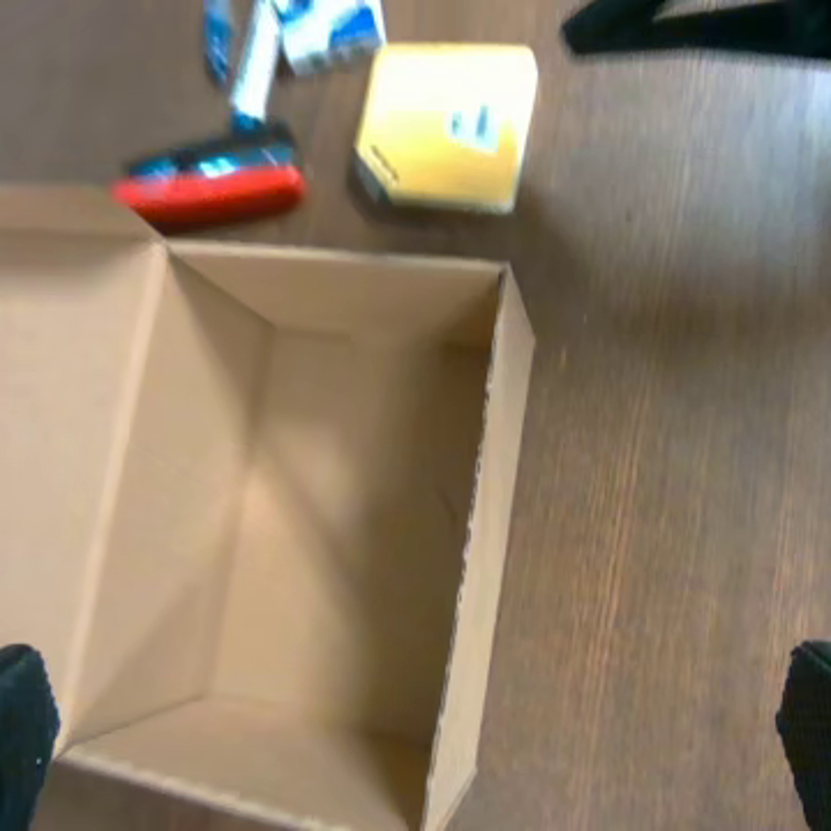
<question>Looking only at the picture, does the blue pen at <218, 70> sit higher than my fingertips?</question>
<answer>Yes.</answer>
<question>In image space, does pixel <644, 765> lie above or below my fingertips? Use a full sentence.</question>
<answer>Pixel <644, 765> appears below the fingertips in the camera image.</answer>
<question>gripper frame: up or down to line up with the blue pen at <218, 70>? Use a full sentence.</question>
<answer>In the gripper's own frame, the vertical direction toward the blue pen at <218, 70> is up.</answer>
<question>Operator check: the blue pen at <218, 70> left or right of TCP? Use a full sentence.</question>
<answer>Compared with the jaws, the blue pen at <218, 70> is off to the left.</answer>
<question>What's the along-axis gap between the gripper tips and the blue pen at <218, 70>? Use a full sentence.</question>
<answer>Moving straight along its axis, the tool tip reaches the level of the blue pen at <218, 70> after 382 mm.</answer>
